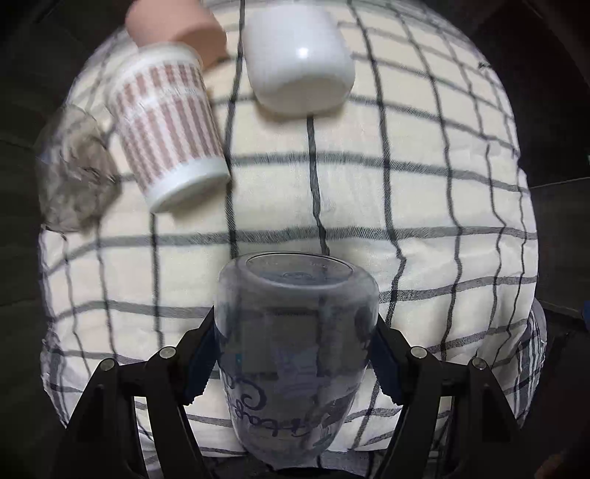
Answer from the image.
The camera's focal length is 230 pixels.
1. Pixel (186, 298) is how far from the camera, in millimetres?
about 143mm
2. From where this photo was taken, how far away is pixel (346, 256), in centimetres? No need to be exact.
about 14cm
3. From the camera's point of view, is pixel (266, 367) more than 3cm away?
yep
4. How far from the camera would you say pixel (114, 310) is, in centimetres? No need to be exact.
about 14cm
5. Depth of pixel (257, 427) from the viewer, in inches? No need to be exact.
about 3in
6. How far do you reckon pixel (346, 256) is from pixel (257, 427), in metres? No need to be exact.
about 0.11m
